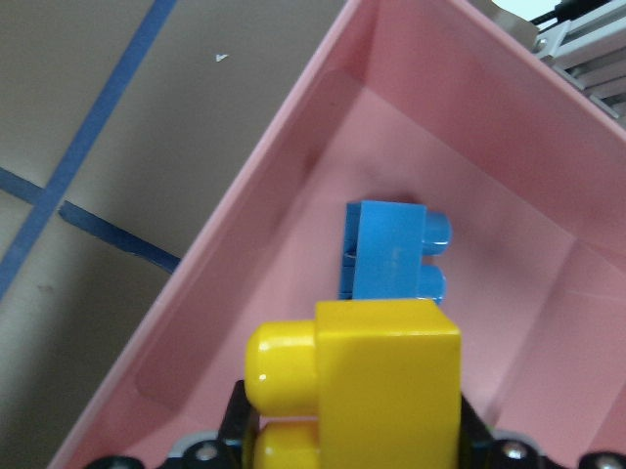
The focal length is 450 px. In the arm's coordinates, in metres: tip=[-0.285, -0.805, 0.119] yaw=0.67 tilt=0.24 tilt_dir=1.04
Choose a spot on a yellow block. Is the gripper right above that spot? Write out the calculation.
Yellow block: pixel (377, 387)
Spot straight below the gripper: (350, 398)
Offset right in the picture ≈ -0.004 m
Offset up in the picture ≈ 0.019 m
Picture right, in the arm's axes = (cos(yaw), sin(yaw)) = (cos(0.67), sin(0.67)) = (0.784, 0.621)
Picture up, in the arm's axes = (-sin(yaw), cos(yaw)) = (-0.621, 0.784)
Move = offset right × picture right + offset up × picture up = -0.004 × (0.784, 0.621) + 0.019 × (-0.621, 0.784) = (-0.015, 0.012) m
Target = tip + move = (-0.285, -0.805) + (-0.015, 0.012) = (-0.300, -0.793) m
Length of the move = √((-0.015)² + 0.012²) = 0.019 m
Lined up (within 0.02 m)? 0.019 < 0.02, so yes
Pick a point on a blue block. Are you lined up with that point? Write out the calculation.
Blue block: pixel (391, 248)
Spot straight below the gripper: (350, 398)
Offset right in the picture ≈ 0.049 m
Offset up in the picture ≈ 0.048 m
Picture right, in the arm's axes = (cos(yaw), sin(yaw)) = (cos(0.67), sin(0.67)) = (0.784, 0.621)
Picture up, in the arm's axes = (-sin(yaw), cos(yaw)) = (-0.621, 0.784)
Move = offset right × picture right + offset up × picture up = 0.049 × (0.784, 0.621) + 0.048 × (-0.621, 0.784) = (0.009, 0.068) m
Target = tip + move = (-0.285, -0.805) + (0.009, 0.068) = (-0.276, -0.737) m
Length of the move = √(0.009² + 0.068²) = 0.069 m
Lined up (within 0.02 m)? 0.069 ≥ 0.02, so no
